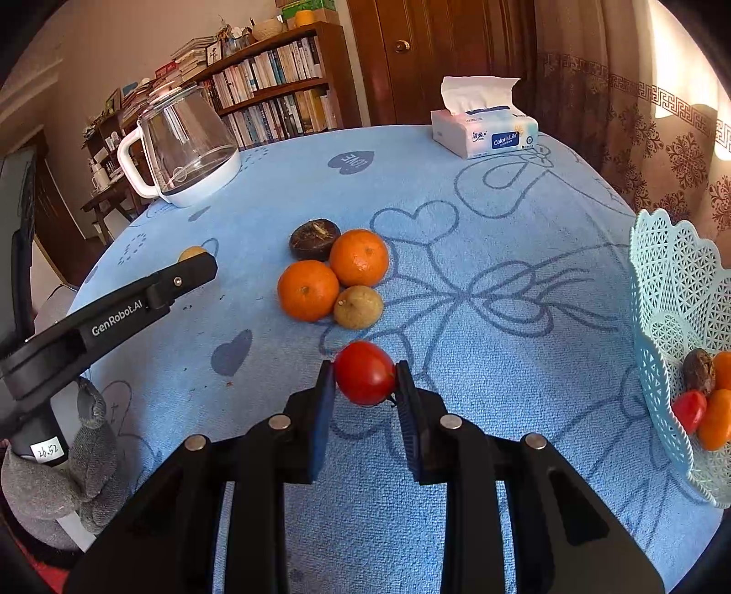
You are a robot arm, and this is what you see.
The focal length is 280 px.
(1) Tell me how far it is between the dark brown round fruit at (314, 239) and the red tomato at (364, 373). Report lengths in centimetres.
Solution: The actual distance between the dark brown round fruit at (314, 239) and the red tomato at (364, 373) is close to 13.0 centimetres.
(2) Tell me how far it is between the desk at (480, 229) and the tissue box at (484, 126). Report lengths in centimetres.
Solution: The actual distance between the desk at (480, 229) and the tissue box at (484, 126) is close to 16.8 centimetres.
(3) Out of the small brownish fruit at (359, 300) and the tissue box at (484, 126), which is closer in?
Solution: In the comparison between the small brownish fruit at (359, 300) and the tissue box at (484, 126), the closer to the camera is the small brownish fruit.
